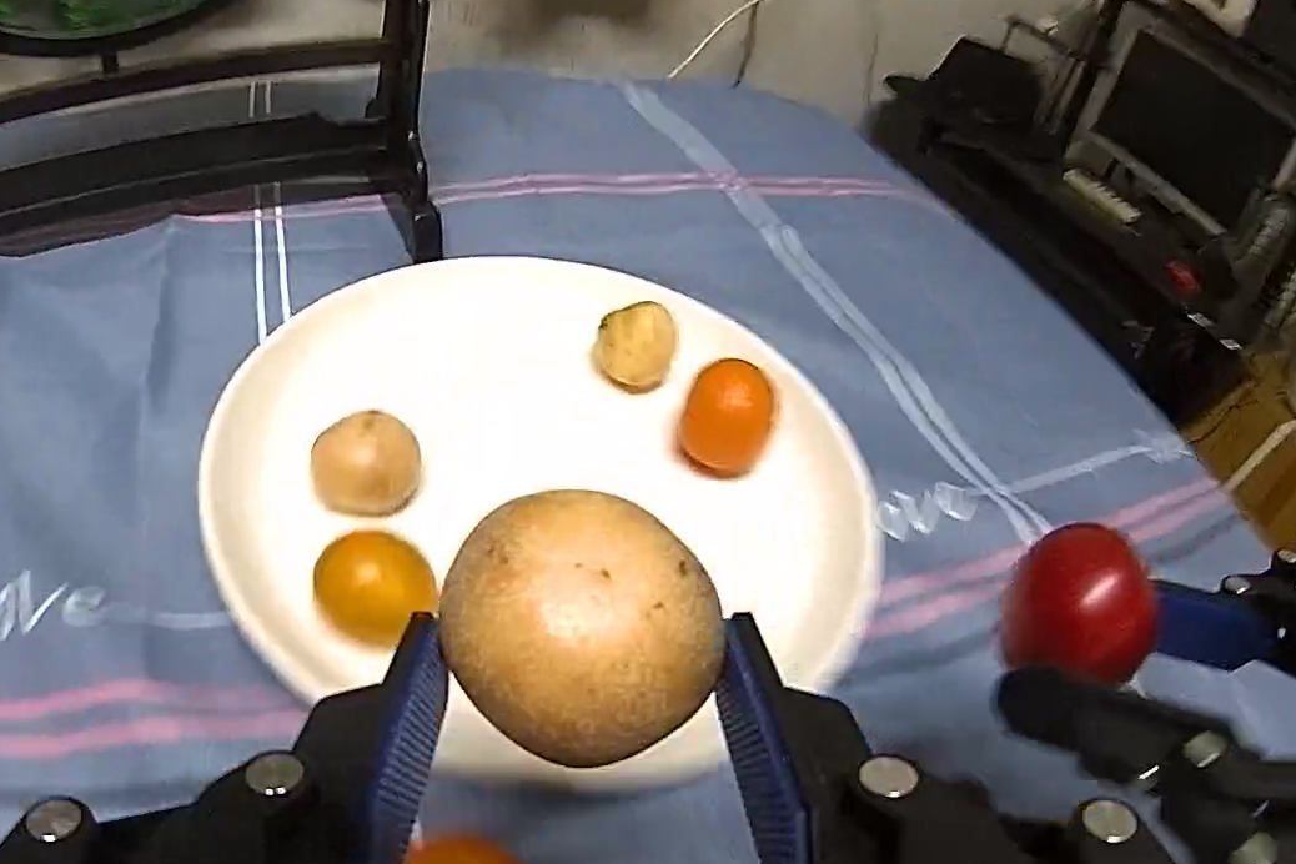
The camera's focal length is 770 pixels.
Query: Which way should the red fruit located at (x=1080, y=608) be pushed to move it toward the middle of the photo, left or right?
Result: left
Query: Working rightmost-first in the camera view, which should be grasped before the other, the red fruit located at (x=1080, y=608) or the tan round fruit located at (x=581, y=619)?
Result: the red fruit
